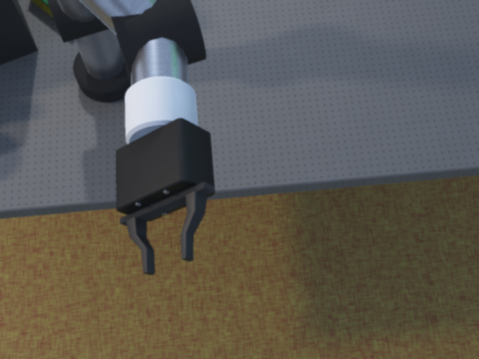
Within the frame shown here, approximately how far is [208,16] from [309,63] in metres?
0.17

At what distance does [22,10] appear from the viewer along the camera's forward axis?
1.03 metres

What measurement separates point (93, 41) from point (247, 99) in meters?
0.24

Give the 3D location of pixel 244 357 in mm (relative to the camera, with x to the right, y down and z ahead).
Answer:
(12, 434, 1619)

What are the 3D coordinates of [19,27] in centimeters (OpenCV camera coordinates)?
(-31.3, -21.7, 94.5)

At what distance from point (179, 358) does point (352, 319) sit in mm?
440

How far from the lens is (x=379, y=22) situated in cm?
101.5

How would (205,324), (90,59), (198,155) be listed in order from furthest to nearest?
(205,324) → (90,59) → (198,155)

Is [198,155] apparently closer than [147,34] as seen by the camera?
Yes

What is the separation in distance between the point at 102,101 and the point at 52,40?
14.2 cm

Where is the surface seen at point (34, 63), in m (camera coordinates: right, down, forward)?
(-0.309, -0.175, 0.996)

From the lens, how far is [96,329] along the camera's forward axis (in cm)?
165.1

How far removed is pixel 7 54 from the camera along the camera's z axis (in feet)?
3.23

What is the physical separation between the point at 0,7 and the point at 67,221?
3.092 ft

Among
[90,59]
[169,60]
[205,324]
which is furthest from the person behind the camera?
[205,324]

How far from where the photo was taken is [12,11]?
91.3cm

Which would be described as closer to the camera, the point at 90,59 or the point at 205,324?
the point at 90,59

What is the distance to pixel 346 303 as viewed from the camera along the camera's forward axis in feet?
5.47

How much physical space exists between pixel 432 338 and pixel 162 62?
4.108 feet

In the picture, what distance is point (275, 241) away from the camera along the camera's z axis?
5.687 feet

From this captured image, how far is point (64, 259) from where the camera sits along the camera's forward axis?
67.87 inches

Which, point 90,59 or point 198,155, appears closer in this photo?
point 198,155

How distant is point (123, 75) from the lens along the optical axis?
0.94m
